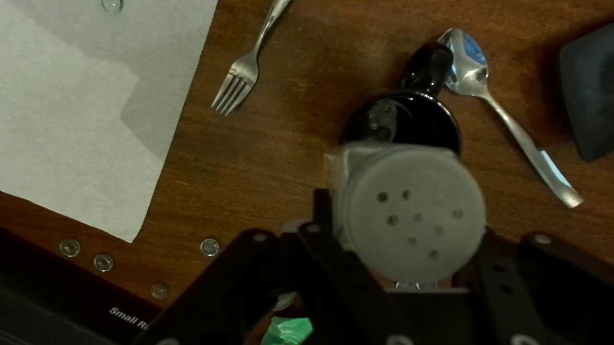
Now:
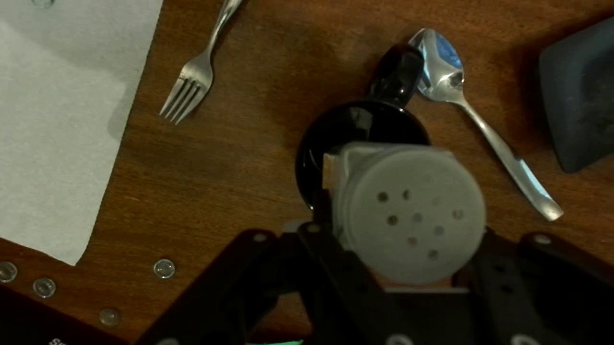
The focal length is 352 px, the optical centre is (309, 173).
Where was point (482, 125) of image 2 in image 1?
[505, 117]
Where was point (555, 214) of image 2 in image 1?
[575, 202]
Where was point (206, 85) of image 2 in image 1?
[252, 80]
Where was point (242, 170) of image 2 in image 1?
[281, 158]
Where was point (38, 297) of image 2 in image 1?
[98, 271]
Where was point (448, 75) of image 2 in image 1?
[473, 71]
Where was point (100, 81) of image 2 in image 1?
[158, 78]
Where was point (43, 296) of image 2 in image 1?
[102, 270]
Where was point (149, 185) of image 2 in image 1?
[198, 171]
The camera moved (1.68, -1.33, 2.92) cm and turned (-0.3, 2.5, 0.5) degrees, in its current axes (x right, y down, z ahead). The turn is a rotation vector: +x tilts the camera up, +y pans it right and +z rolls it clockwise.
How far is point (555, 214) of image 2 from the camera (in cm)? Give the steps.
Match in image 1: (575, 202)
Lens distortion: small
Without the rotation = (575, 202) rotated by (0.3, -2.5, -0.5) degrees = (552, 197)
Shift in y = 197 - 214 = -17 px
Pixels from centre = 197 - 173 = 24 px
Depth = (focal length × move down - pixels from centre × move ahead) / shift = (352 × (-1.33) - 24 × 2.92) / (-17) = (-468.16 - 70.08) / (-17) = -538.24 / (-17) = 31.7 cm
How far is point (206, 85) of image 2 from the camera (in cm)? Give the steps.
Match in image 1: (252, 80)
Lens distortion: small
Without the rotation = (252, 80) rotated by (0.3, -2.5, -0.5) degrees = (235, 78)
Shift in x = 235 - 206 = 29 px
Pixels from centre = 235 - 309 = -74 px
Depth = (focal length × move right - pixels from centre × move ahead) / shift = (352 × 1.68 - (-74) × 2.92) / 29 = (591.36 - (-216.08)) / 29 = 807.44 / 29 = 27.8 cm
